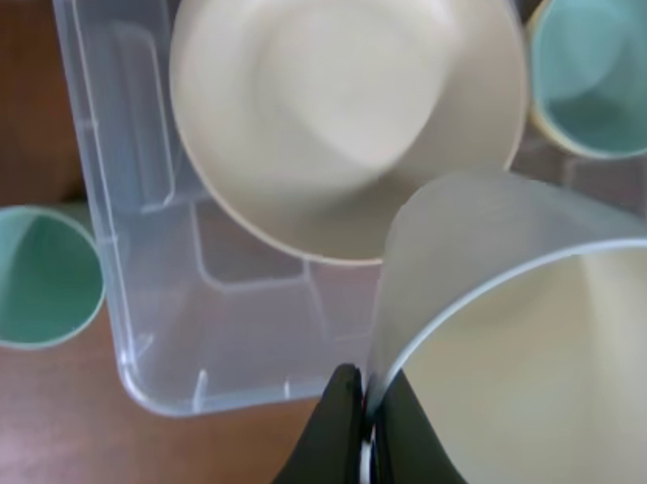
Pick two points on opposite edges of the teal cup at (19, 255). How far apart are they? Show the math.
Real size ≈ 7.7 cm
Opposite edges: (11, 206), (34, 348)
Size in the image = √((34 − 11)² + (348 − 206)²) = 144 px
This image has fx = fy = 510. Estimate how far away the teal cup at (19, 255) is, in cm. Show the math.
Distance from the camera = focal length × real size ÷ size in the image = 510 × 7.7 ÷ 144 = 27.3 cm
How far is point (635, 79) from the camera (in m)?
0.352
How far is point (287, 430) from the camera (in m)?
0.390
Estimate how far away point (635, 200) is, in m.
0.408
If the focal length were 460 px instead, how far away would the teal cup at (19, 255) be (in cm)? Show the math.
Distance from the camera = focal length × real size ÷ size in the image = 460 × 7.7 ÷ 144 = 24.6 cm
